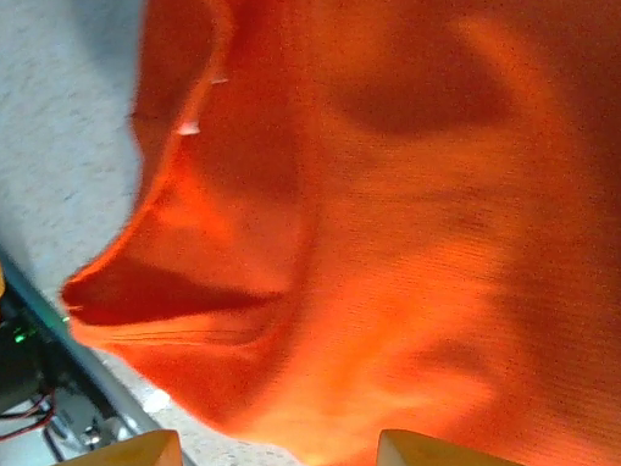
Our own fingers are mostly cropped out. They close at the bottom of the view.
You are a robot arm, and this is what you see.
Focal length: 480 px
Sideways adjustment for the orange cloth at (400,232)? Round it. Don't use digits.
One inch to the right.
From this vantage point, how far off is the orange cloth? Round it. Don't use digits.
Four inches.
